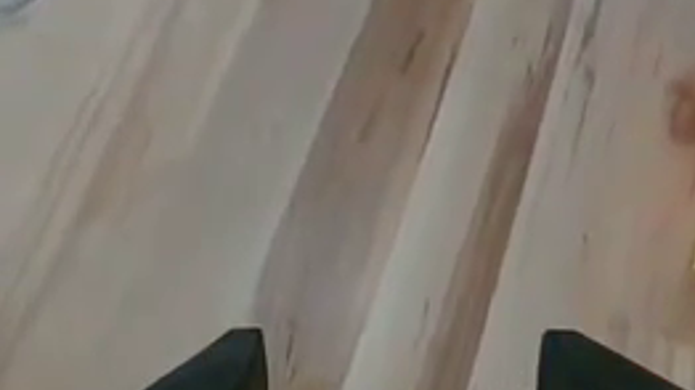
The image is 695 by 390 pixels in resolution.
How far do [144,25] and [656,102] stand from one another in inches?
9.14

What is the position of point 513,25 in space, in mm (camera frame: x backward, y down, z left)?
(-399, -78, -76)

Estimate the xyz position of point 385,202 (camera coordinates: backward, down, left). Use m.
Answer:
(-0.347, 0.003, -0.015)

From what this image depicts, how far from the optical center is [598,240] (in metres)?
0.362

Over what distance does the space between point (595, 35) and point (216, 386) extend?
0.360 m

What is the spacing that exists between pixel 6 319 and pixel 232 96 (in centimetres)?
12.3

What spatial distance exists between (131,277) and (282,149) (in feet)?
0.260

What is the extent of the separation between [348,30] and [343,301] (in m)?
0.123

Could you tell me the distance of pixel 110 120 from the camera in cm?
33.4

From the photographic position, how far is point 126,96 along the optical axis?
0.340 meters

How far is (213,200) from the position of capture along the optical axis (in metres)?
0.330

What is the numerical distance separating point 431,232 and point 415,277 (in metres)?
0.021

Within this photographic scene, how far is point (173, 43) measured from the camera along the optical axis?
1.162 ft

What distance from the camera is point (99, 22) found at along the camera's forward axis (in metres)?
0.350

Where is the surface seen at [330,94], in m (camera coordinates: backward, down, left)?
(-0.362, -0.042, 0.007)

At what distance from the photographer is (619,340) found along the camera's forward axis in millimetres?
345

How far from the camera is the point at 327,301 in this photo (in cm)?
32.4

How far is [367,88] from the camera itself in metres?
0.367
